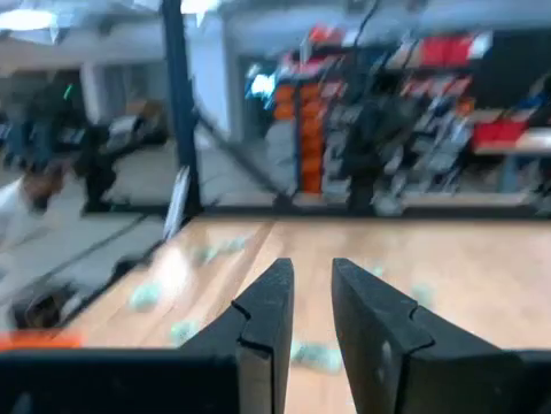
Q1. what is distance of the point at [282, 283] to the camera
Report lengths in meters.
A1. 0.086

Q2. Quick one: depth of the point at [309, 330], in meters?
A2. 0.401

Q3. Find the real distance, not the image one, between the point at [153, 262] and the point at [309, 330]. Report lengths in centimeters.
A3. 30.4

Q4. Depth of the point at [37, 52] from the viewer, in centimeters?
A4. 341.1

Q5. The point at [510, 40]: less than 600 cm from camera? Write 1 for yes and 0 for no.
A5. 1

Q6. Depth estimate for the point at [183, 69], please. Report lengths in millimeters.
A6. 725

